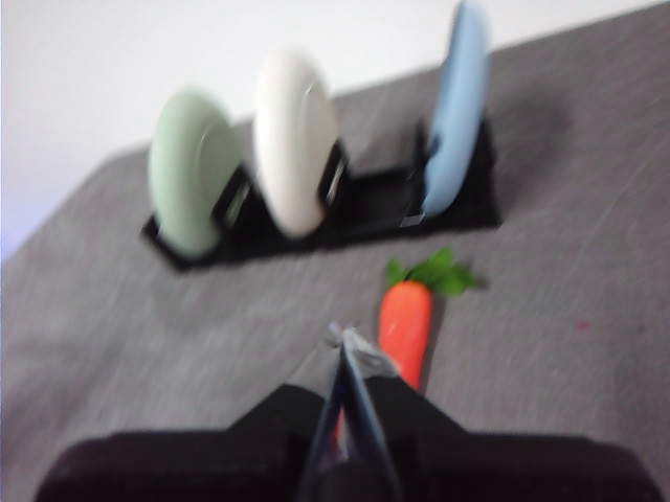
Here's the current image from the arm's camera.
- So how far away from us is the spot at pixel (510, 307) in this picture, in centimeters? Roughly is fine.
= 39
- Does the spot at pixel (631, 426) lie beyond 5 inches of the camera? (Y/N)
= Y
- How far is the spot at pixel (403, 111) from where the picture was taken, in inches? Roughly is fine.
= 27
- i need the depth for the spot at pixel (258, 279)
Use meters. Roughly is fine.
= 0.53
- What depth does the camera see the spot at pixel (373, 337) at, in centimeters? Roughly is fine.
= 42
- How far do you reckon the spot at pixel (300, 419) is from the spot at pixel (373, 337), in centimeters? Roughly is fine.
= 34
